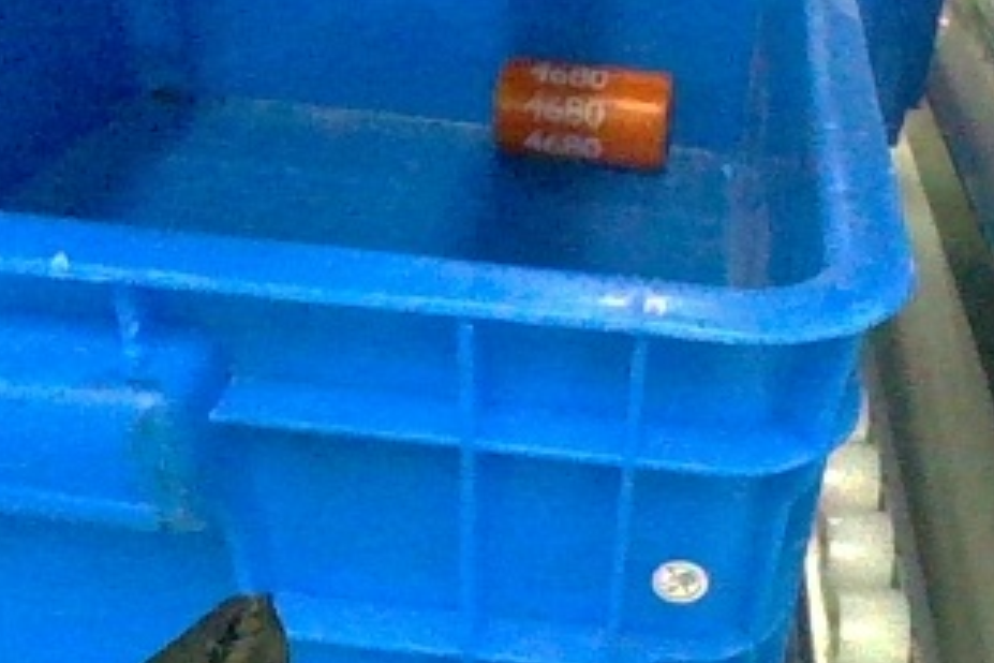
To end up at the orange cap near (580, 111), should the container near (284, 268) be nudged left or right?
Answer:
Right
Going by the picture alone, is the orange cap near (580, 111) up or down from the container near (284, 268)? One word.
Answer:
Up
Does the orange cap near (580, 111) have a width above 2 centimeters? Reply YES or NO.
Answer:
YES
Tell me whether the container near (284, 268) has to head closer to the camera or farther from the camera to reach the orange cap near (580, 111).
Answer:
Farther
